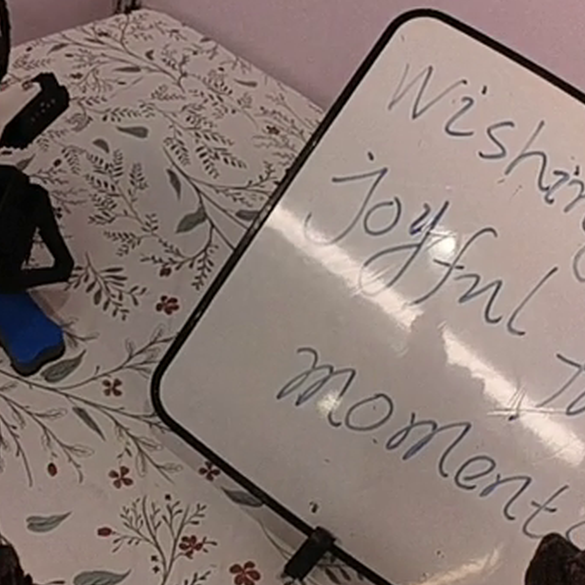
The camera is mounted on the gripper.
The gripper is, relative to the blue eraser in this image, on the right.
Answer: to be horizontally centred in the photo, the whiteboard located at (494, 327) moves left.
